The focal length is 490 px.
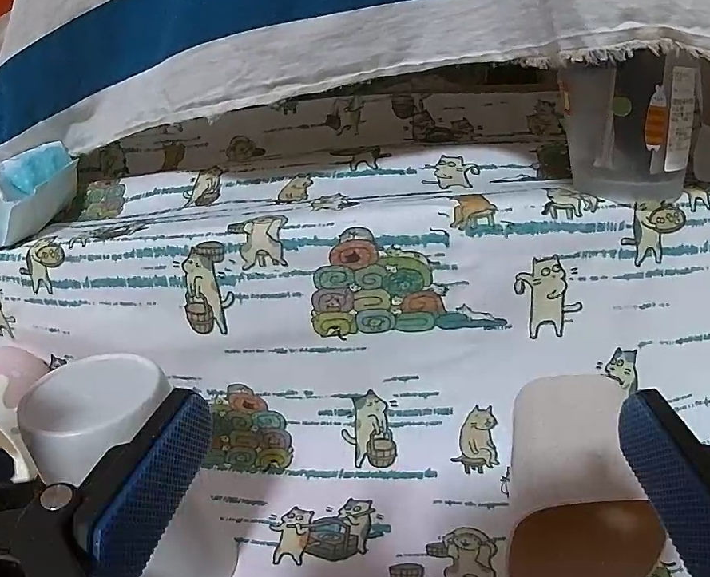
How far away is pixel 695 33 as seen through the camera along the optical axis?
15.1 cm

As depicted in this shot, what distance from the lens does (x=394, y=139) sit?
15.30 inches

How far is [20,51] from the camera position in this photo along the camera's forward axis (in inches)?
11.52

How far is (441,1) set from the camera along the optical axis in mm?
252

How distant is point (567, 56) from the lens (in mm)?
188

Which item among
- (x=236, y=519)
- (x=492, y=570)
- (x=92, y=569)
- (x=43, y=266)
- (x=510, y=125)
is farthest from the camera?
(x=510, y=125)

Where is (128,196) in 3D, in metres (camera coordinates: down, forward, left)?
(-0.071, 0.368, 0.188)

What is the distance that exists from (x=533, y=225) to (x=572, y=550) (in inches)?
6.59

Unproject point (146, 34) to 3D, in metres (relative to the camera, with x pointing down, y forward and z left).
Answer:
(-0.173, 0.289, 0.153)

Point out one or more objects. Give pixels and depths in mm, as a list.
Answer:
- tan cup [577, 500]: 159 mm

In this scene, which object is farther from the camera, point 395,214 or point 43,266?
point 43,266

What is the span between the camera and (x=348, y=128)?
39.7 cm

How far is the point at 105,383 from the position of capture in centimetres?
19.7

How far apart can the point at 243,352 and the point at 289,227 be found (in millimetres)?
82

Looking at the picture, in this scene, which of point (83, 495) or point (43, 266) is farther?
point (43, 266)

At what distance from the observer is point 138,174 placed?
1.352ft

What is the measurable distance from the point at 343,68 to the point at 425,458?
24.1 cm

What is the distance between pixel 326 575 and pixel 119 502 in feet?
0.587
